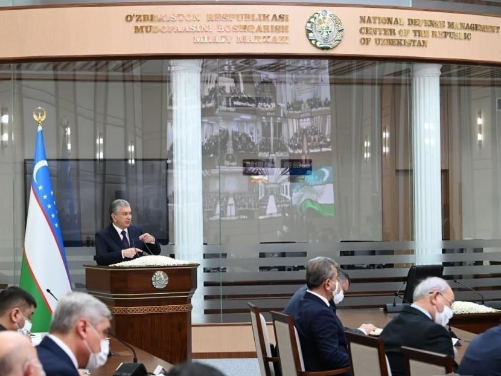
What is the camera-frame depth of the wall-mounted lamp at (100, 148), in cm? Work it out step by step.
Opposite edges: (99, 135), (99, 159)
Actual span across the line of sight ~ 28.8 cm
Span in pixels = 159 - 135 = 24 px
Focal length ~ 800 px
Distance from the camera = focal length * actual span / span in pixels = 800 * 28.8 / 24 = 960.0 cm
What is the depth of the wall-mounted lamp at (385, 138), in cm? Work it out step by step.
Opposite edges: (386, 126), (385, 155)
Actual span across the line of sight ~ 38.0 cm
Span in pixels = sqrt((386 - 385)**2 + (155 - 126)**2) = 29 px
Distance from the camera = focal length * actual span / span in pixels = 800 * 38.0 / 29 = 1048.3 cm
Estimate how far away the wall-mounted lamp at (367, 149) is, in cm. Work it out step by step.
Opposite edges: (367, 135), (367, 161)
Actual span across the line of sight ~ 34.6 cm
Span in pixels = 161 - 135 = 26 px
Distance from the camera = focal length * actual span / span in pixels = 800 * 34.6 / 26 = 1064.6 cm
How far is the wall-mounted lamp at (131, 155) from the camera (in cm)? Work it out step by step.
Opposite edges: (131, 143), (131, 165)
Actual span across the line of sight ~ 26.9 cm
Span in pixels = 165 - 143 = 22 px
Distance from the camera = focal length * actual span / span in pixels = 800 * 26.9 / 22 = 978.2 cm
